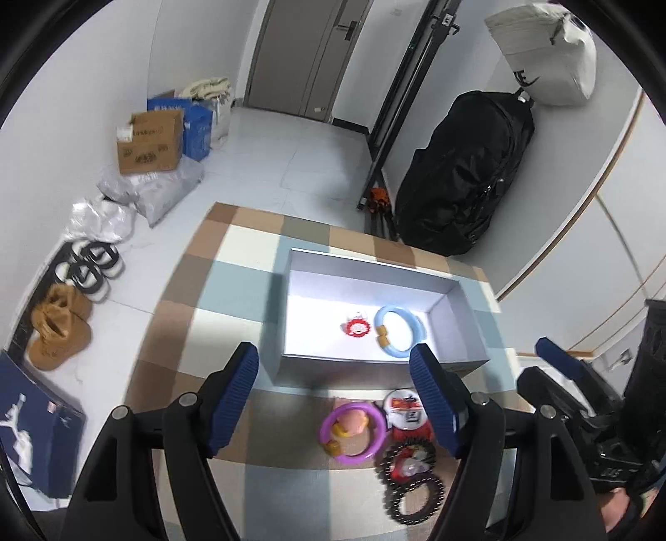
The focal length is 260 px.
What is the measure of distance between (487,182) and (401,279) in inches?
13.40

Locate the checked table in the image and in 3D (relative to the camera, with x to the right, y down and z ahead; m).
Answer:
[233, 291], at (-0.095, 0.008, 0.234)

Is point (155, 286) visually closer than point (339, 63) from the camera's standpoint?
Yes

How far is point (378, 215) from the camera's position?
3.709 ft

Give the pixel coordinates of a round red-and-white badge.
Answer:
[406, 410]

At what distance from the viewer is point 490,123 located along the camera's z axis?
0.350m

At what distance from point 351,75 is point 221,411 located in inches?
97.25

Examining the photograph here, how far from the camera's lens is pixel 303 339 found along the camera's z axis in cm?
22.4

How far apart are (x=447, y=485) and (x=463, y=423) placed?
0.601 ft

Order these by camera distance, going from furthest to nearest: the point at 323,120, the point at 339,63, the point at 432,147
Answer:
1. the point at 323,120
2. the point at 339,63
3. the point at 432,147

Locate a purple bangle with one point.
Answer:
(353, 433)

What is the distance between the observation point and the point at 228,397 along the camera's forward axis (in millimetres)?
76

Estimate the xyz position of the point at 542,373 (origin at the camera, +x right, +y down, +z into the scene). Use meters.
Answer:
(0.111, 0.048, 0.096)

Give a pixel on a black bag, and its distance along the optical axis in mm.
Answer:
[466, 175], 423 mm

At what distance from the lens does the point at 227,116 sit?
3.845 feet

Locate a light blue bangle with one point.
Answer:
(398, 332)

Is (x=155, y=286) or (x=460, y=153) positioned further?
(x=155, y=286)

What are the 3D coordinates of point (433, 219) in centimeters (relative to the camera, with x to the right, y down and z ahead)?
(22.3, -14.2, 52.3)

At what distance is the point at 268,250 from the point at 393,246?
17.8cm

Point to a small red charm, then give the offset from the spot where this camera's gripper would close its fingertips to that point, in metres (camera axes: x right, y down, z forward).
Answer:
(357,329), offset (0.023, 0.007, 0.104)

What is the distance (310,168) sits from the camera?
4.434 ft

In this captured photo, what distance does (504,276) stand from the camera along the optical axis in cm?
44.9

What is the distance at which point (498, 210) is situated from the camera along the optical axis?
0.485 metres
